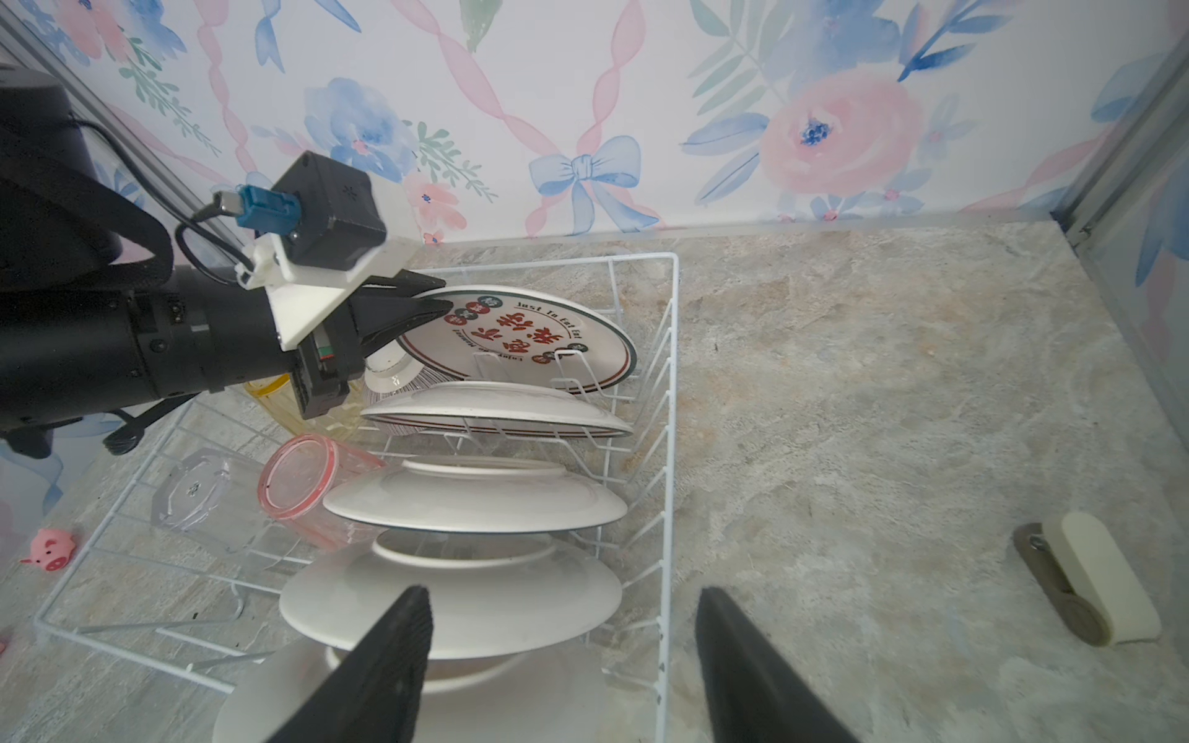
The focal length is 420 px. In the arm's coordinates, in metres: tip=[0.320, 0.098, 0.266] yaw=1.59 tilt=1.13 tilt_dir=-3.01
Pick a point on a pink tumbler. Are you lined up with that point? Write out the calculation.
Pink tumbler: pixel (316, 462)
Going straight down, the gripper lands at: (643, 676)
Offset right in the picture ≈ -0.223 m
Offset up in the picture ≈ 0.126 m
Picture right, in the arm's axes = (cos(yaw), sin(yaw)) = (cos(1.59), sin(1.59)) = (-0.019, 1.000)
Picture up, in the arm's axes = (-sin(yaw), cos(yaw)) = (-1.000, -0.019)
Move = offset right × picture right + offset up × picture up = -0.223 × (-0.019, 1.000) + 0.126 × (-1.000, -0.019) = (-0.122, -0.225) m
Target = tip + move = (0.320, 0.098) + (-0.122, -0.225) = (0.198, -0.127) m
Length of the move = √((-0.122)² + (-0.225)²) = 0.256 m
Lined up (within 0.02 m)? 0.256 ≥ 0.02, so no
